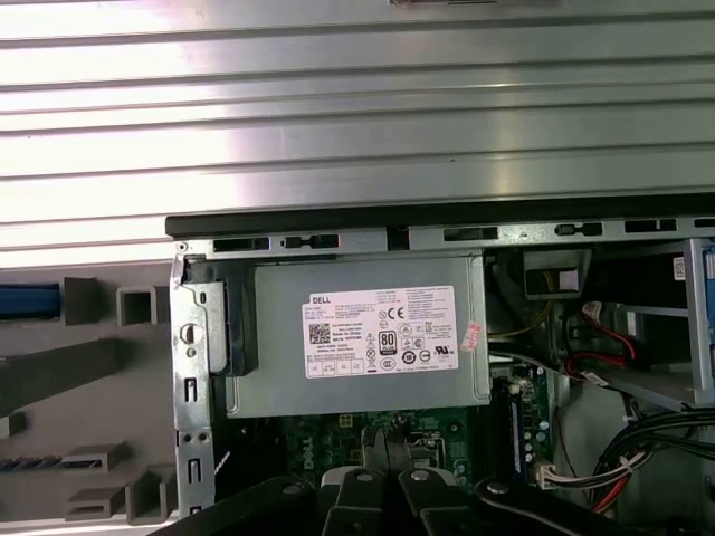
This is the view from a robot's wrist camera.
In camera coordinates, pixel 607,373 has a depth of 302 mm.
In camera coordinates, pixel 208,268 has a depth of 212 mm.
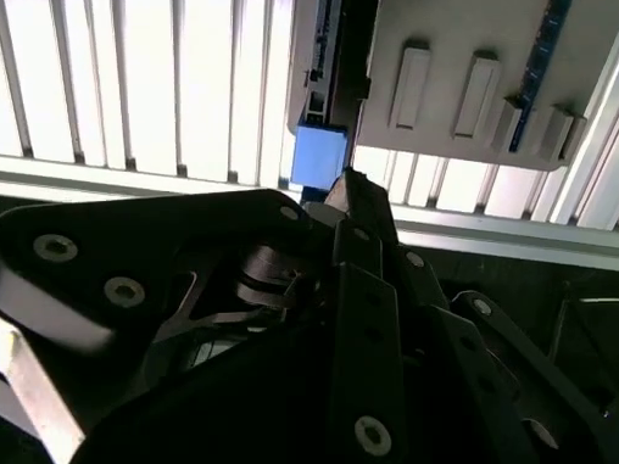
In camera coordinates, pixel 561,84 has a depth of 323 mm.
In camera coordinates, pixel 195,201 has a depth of 103 mm.
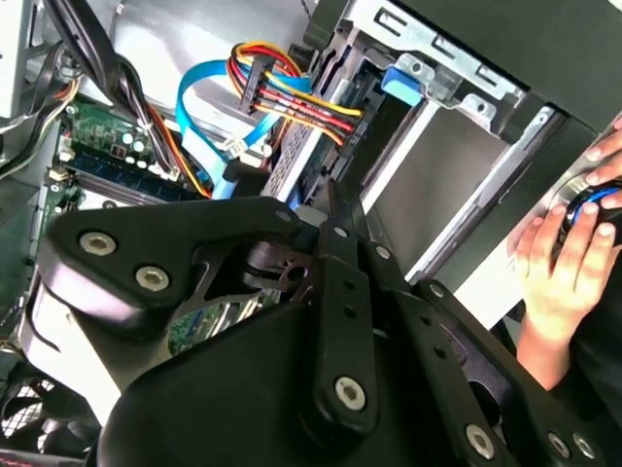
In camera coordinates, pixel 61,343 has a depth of 71 mm.
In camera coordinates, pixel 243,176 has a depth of 122 mm.
